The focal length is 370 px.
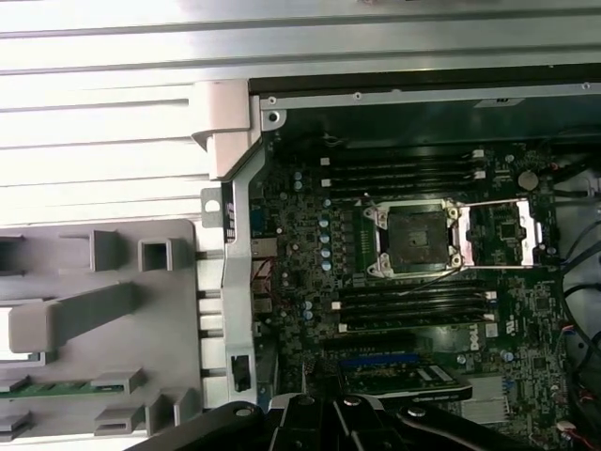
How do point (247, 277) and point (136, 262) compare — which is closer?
point (247, 277)

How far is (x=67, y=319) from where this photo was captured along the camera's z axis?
25.1 centimetres

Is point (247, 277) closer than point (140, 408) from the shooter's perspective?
Yes

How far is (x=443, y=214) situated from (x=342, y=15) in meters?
0.23

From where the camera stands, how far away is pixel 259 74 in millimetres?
387

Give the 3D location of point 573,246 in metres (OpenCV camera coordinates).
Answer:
(0.247, 0.016, 0.332)

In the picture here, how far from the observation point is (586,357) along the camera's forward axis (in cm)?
36.1

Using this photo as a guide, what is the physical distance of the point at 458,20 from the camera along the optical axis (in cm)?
39.3

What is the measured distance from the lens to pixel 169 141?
0.38 m

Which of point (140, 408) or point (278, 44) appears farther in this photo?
point (278, 44)

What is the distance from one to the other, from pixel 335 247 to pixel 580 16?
36.3 cm

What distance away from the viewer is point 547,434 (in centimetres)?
36.4

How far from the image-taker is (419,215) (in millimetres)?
362

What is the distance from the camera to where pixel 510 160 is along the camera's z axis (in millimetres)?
368

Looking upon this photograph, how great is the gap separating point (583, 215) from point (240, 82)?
0.38m

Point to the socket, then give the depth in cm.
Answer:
[413, 239], 36.2 cm

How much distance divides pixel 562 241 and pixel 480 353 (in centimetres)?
14.4

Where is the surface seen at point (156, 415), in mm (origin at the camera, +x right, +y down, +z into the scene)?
(-131, 171, 339)
